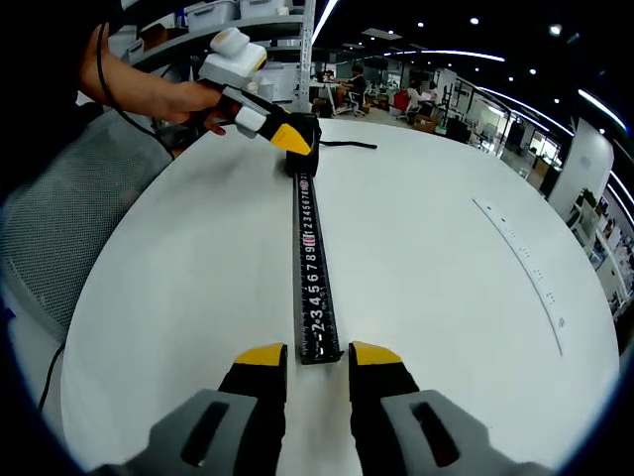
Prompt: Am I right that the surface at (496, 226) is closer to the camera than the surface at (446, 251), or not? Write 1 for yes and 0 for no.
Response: 0

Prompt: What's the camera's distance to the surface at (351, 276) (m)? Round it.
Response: 0.17 metres.

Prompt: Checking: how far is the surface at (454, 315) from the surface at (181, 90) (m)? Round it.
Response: 0.36 metres.

